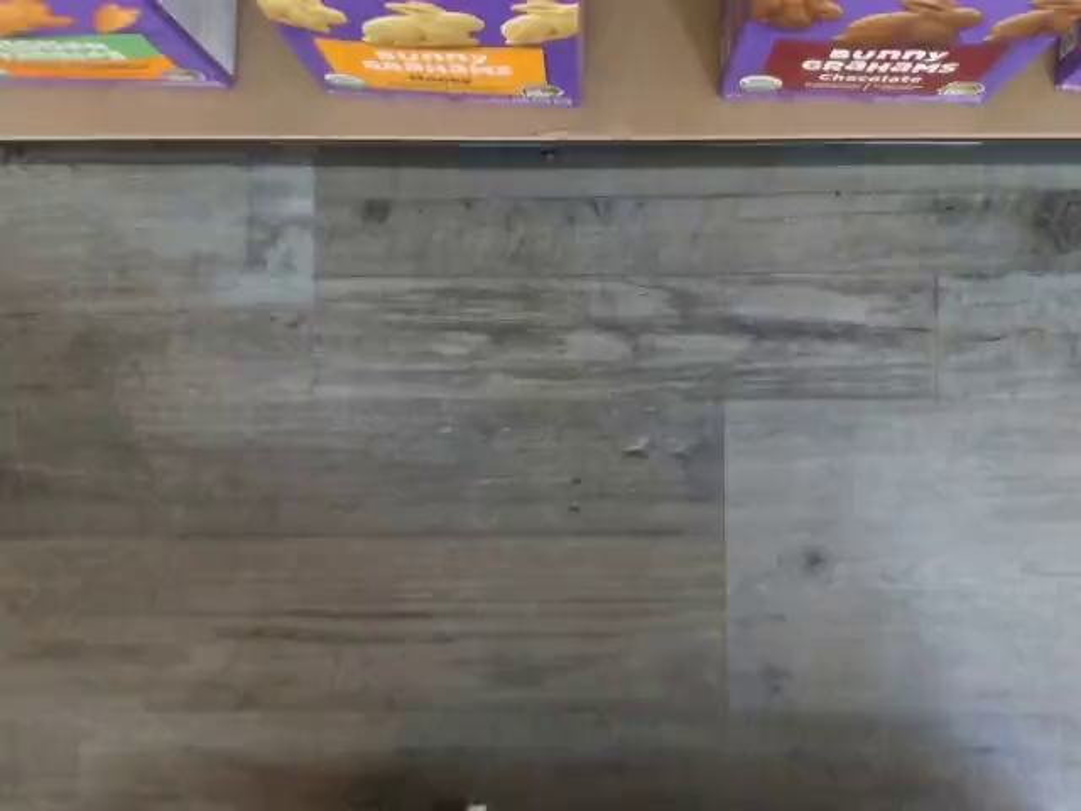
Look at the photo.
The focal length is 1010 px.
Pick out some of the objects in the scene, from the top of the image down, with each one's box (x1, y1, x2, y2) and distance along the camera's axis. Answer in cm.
1. purple snack box: [258, 0, 583, 106], 46.7 cm
2. purple snack box: [723, 0, 1062, 103], 46.5 cm

